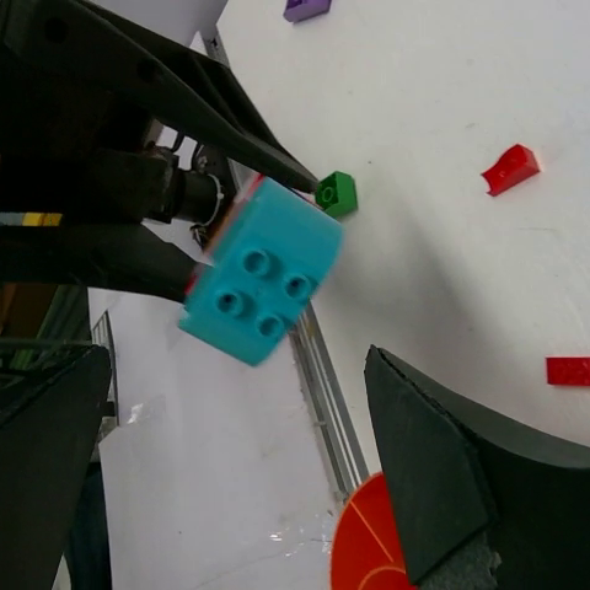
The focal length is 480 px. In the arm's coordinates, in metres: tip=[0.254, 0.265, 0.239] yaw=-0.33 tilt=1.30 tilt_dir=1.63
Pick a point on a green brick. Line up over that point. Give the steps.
Green brick: pixel (336, 193)
Where the gripper would land: (552, 380)
Offset right in the image ≈ -0.153 m
Offset up in the image ≈ 0.166 m
Image right, in the arm's axes = (cos(yaw), sin(yaw)) = (cos(-0.33), sin(-0.33)) = (0.946, -0.324)
Image up, in the arm's axes = (-sin(yaw), cos(yaw)) = (0.324, 0.946)
Move = offset right × image right + offset up × image up = -0.153 × (0.946, -0.324) + 0.166 × (0.324, 0.946) = (-0.091, 0.207) m
Goal = tip + move = (0.254, 0.265) + (-0.091, 0.207) = (0.163, 0.472) m
Length of the move = √((-0.091)² + 0.207²) = 0.226 m
Lined up to begin with (within 0.02 m)? 0.226 ≥ 0.02, so no
